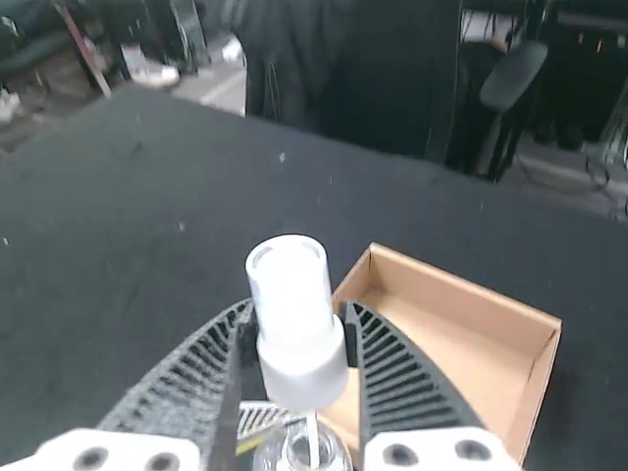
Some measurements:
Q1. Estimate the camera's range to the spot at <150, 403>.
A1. 8.6 cm

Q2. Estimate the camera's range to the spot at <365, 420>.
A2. 8.5 cm

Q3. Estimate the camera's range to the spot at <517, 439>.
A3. 28.1 cm

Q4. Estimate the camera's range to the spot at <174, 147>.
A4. 54.5 cm

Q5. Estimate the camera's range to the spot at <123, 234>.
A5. 46.3 cm

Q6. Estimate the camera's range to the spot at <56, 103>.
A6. 175.3 cm

